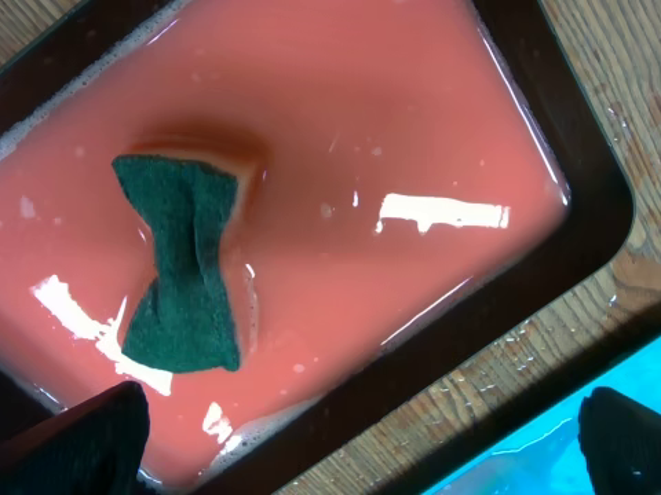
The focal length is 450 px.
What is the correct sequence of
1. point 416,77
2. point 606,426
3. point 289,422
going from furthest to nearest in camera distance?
point 289,422 → point 416,77 → point 606,426

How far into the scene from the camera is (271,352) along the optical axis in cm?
22.0

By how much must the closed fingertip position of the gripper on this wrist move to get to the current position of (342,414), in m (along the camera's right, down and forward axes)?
(-0.001, 0.045, 0.117)

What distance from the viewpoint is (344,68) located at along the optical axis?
184 mm

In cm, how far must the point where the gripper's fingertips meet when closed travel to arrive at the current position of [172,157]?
11.6

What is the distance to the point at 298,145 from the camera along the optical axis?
0.192m

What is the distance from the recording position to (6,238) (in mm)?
194

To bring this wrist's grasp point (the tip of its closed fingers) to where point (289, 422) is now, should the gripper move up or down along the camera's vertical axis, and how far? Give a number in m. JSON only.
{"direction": "down", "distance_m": 0.056}

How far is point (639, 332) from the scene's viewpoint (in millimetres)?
240

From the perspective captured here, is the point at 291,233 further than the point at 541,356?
No

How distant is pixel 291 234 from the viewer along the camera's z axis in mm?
203

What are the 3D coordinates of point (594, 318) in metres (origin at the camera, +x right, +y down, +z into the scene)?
(0.146, 0.039, 0.235)

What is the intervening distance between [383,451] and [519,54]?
0.214 metres

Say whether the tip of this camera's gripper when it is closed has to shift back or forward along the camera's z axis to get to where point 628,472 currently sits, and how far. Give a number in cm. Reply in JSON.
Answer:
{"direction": "back", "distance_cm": 1.8}

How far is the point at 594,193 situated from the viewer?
0.616 ft

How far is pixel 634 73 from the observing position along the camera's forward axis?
199mm

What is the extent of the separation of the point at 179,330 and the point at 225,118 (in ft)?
0.288

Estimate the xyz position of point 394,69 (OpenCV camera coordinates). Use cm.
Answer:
(2.7, -7.4, 18.5)

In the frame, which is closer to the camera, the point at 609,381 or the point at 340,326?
the point at 340,326

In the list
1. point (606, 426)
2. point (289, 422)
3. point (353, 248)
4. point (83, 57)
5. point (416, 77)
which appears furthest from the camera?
point (289, 422)

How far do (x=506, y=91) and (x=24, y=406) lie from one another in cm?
25.6

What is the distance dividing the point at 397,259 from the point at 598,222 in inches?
3.58

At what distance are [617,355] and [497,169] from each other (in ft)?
0.455

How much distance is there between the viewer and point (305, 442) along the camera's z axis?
21.3cm

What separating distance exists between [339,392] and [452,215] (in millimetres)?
104

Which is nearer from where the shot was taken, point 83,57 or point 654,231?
point 83,57

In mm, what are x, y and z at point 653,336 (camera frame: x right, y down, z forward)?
(185, 51, 241)
